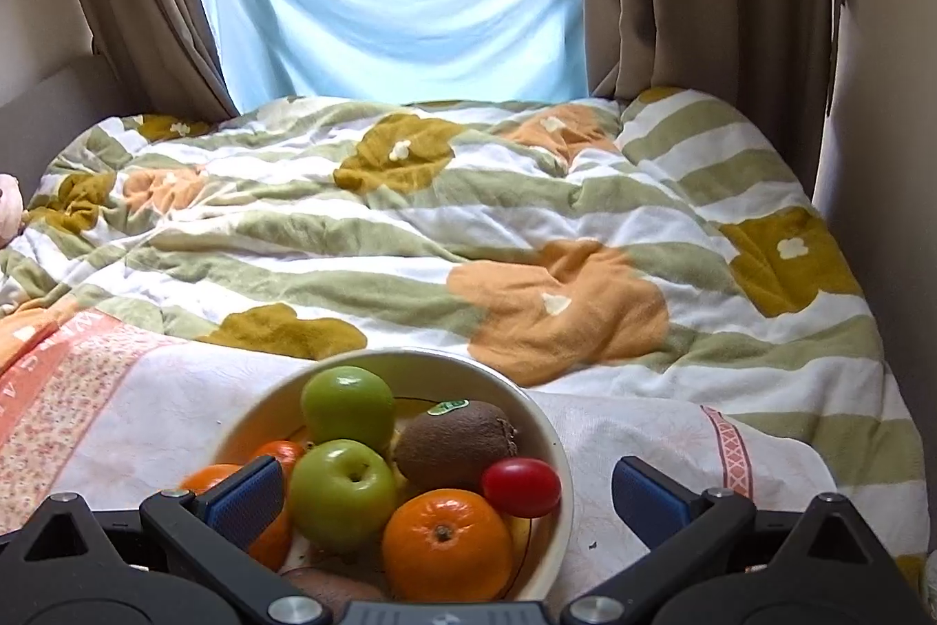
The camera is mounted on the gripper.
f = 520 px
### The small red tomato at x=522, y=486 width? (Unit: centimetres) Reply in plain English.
The real-world width of the small red tomato at x=522, y=486 is close to 3.6 cm.

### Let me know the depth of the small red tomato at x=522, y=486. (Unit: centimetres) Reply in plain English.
The small red tomato at x=522, y=486 lies at roughly 22.0 cm from the camera.

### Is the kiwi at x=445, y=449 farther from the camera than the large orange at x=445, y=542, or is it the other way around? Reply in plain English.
Between the kiwi at x=445, y=449 and the large orange at x=445, y=542, the object deeper in the scene is the kiwi.

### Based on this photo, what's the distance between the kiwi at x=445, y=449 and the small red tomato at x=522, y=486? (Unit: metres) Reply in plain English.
A string stretched from the kiwi at x=445, y=449 to the small red tomato at x=522, y=486 would measure 0.045 m.

